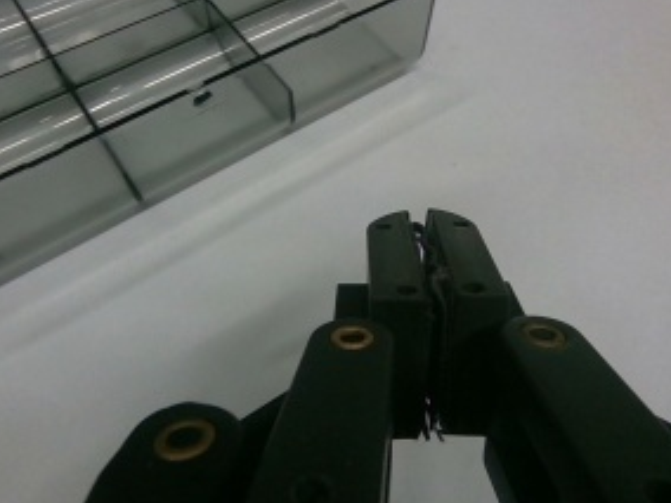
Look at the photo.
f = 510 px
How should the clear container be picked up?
Gently, by its outer walls, keeping it level
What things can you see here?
A black gripper, a clear divided container, a white surface
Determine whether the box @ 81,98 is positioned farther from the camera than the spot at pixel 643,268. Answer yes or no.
yes
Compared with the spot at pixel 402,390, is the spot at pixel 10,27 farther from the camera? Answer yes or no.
yes
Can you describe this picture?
A black two-fingered gripper with its jaws nearly closed is over a white surface, with a clear plastic divided container at the upper left.
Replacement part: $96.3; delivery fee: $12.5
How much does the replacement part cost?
$96.3
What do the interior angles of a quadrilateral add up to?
360 degrees
